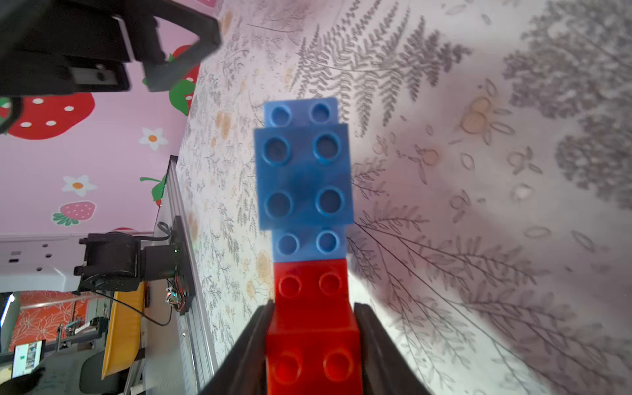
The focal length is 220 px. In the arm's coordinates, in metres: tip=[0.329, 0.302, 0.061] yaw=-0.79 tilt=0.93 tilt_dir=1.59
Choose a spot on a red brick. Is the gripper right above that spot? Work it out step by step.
Red brick: pixel (313, 341)
Where the gripper would land: (386, 293)
Offset right in the image ≈ 0.013 m (measured in the arm's xy plane; from this camera angle, the point appears left of the landing spot)
Offset up in the image ≈ 0.004 m
Image right, in the arm's axes = (cos(yaw), sin(yaw)) = (cos(-0.79), sin(-0.79)) = (0.704, -0.710)
Image up, in the arm's axes = (-sin(yaw), cos(yaw)) = (0.710, 0.704)
Move = offset right * image right + offset up * image up = 0.013 * (0.704, -0.710) + 0.004 * (0.710, 0.704) = (0.012, -0.006) m
New position = tip + move = (0.329, 0.302) + (0.012, -0.006) = (0.341, 0.296) m
Length of the move = sqrt(0.012^2 + (-0.006)^2) = 0.013 m
Lined up (within 0.02 m)? 0.013 < 0.02, so yes
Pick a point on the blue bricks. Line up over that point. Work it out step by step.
Blue bricks: pixel (305, 175)
Where the gripper would land: (386, 293)
Offset right in the image ≈ 0.008 m (measured in the arm's xy plane; from this camera angle, the point appears left of the landing spot)
Offset up in the image ≈ 0.055 m
Image right, in the arm's axes = (cos(yaw), sin(yaw)) = (cos(-0.79), sin(-0.79)) = (0.704, -0.710)
Image up, in the arm's axes = (-sin(yaw), cos(yaw)) = (0.710, 0.704)
Move = offset right * image right + offset up * image up = 0.008 * (0.704, -0.710) + 0.055 * (0.710, 0.704) = (0.045, 0.033) m
New position = tip + move = (0.329, 0.302) + (0.045, 0.033) = (0.374, 0.335) m
Length of the move = sqrt(0.045^2 + 0.033^2) = 0.056 m
Lined up to begin with (within 0.02 m)? 0.056 >= 0.02, so no
